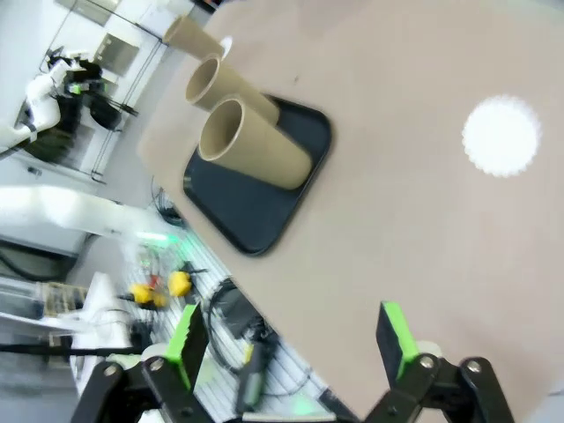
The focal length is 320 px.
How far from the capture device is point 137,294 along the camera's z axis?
87.0 centimetres

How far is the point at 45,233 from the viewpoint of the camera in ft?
12.239

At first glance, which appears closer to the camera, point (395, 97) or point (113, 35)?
point (395, 97)

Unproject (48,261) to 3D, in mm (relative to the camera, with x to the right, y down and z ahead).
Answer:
(-3911, 637, 4277)

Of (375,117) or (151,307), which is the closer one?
(375,117)

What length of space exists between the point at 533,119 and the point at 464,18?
0.201m

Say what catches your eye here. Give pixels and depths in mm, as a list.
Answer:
- tray [256, 198]: 544 mm
- bare coaster [501, 134]: 310 mm

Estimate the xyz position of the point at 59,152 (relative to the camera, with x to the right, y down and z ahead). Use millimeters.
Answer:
(-2743, -869, 3178)

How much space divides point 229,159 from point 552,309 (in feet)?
1.361

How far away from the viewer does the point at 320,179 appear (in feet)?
1.543

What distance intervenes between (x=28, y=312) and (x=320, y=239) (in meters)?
3.829

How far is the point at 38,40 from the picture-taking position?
2505mm

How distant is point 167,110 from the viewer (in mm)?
893

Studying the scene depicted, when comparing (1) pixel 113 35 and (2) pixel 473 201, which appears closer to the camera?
(2) pixel 473 201

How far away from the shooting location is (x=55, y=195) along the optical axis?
68.6cm

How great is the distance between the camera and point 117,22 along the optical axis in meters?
3.023

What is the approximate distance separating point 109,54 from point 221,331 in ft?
13.025

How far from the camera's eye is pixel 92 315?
1092 millimetres
